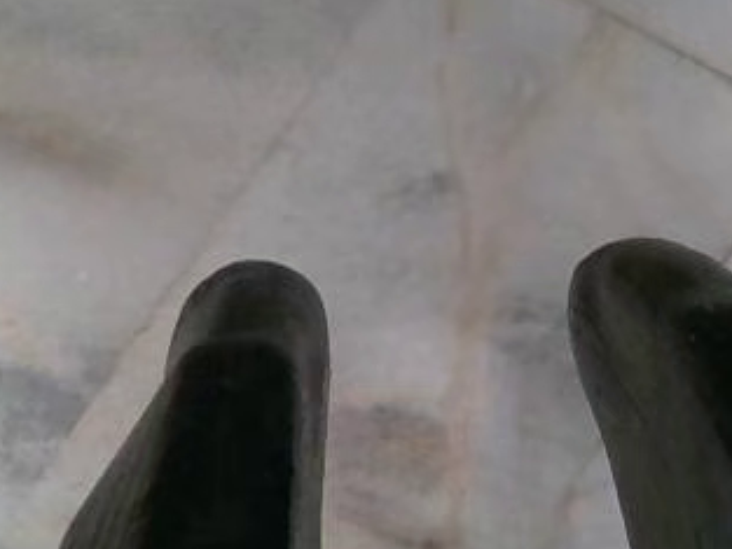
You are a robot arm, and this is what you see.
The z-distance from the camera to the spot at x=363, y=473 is 26.0 in.
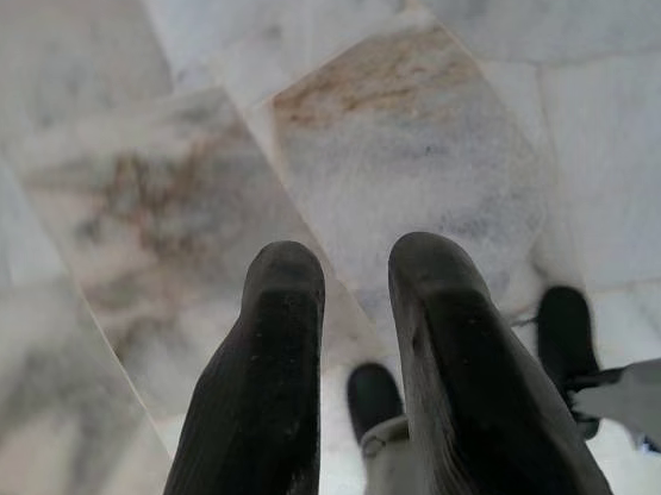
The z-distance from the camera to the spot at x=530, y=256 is 25.9 in.
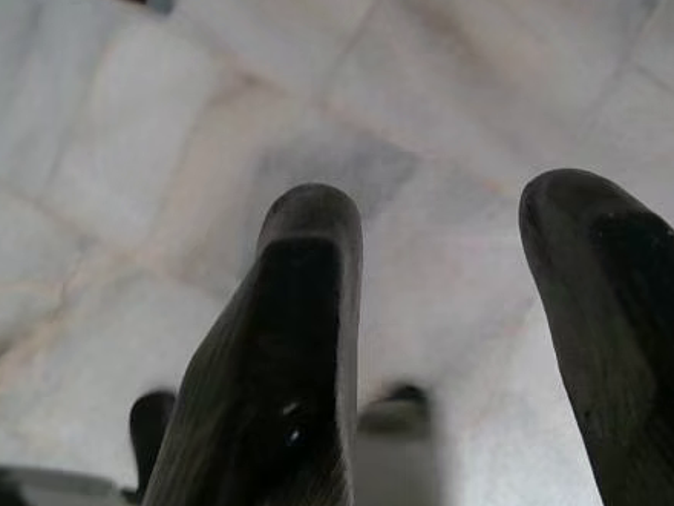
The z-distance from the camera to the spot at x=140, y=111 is 29.1 in.
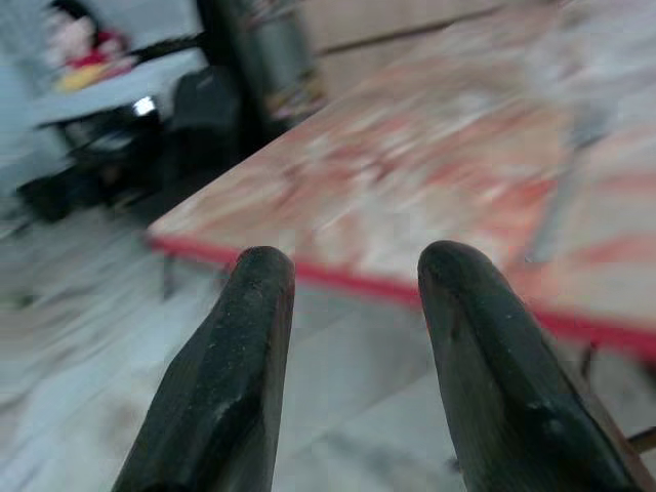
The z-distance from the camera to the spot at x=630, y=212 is 8.7 in.
